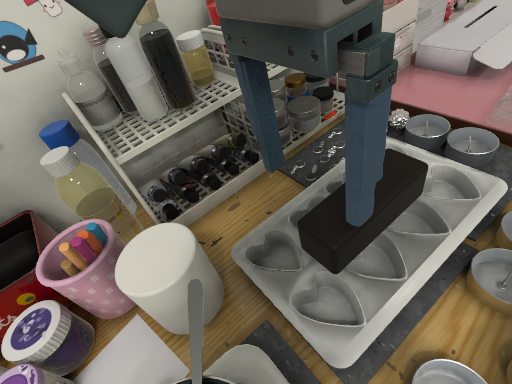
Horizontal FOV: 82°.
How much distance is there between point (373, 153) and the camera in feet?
0.515

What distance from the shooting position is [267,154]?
24.7cm

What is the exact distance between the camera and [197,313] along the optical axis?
0.186m

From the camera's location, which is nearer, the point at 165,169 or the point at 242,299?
the point at 242,299

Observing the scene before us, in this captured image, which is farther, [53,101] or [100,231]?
[53,101]

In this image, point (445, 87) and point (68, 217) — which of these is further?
point (445, 87)

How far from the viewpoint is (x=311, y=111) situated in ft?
1.572

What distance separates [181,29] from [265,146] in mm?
304

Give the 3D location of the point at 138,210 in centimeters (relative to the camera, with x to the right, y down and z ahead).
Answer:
(-19.2, 3.0, 48.0)

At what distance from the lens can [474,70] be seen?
0.508 meters

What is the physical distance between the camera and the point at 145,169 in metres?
0.503

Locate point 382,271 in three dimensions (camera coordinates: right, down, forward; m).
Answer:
(0.135, 0.085, 0.312)

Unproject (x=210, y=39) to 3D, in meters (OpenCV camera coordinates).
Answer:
(-0.063, -0.210, 0.404)

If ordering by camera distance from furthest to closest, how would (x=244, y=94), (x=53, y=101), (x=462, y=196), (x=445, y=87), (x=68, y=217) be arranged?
1. (x=445, y=87)
2. (x=68, y=217)
3. (x=53, y=101)
4. (x=462, y=196)
5. (x=244, y=94)

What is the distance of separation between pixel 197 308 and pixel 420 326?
0.709 feet

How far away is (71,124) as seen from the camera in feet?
1.327

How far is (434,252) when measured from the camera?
0.953 feet

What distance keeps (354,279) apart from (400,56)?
17.32 inches

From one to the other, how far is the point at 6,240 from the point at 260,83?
17.01 inches

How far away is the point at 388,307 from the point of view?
0.264 meters

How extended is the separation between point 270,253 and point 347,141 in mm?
227

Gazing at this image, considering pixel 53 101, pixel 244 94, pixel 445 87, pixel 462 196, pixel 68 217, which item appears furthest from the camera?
pixel 445 87

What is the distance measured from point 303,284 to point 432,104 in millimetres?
371
